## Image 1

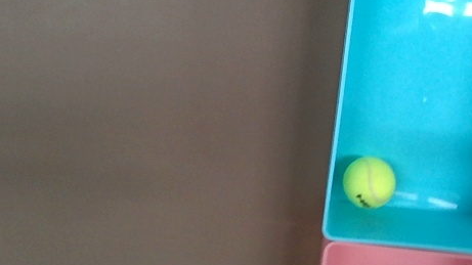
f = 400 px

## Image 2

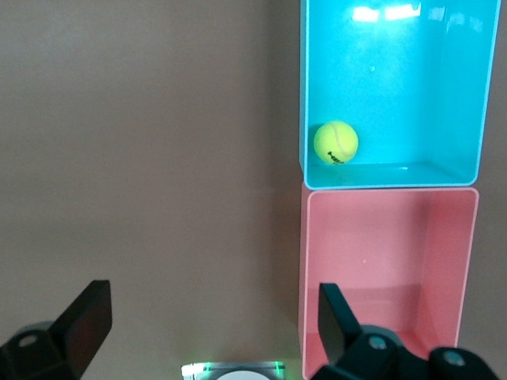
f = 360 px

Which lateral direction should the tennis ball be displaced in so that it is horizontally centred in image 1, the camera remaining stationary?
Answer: Left.
